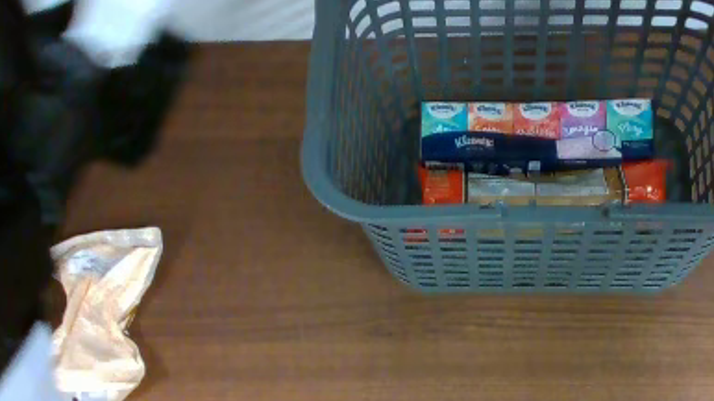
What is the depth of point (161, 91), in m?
0.43
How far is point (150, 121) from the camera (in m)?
0.44
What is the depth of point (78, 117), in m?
0.37
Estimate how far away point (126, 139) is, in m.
0.44
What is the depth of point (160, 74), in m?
0.42
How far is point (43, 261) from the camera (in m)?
0.32
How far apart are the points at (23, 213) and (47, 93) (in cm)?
7.9
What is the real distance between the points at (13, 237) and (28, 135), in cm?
5.3
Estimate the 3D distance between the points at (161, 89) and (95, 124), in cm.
5.6
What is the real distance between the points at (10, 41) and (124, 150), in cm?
13.8
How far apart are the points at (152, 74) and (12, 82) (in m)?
0.11
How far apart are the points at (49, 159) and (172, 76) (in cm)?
10.8
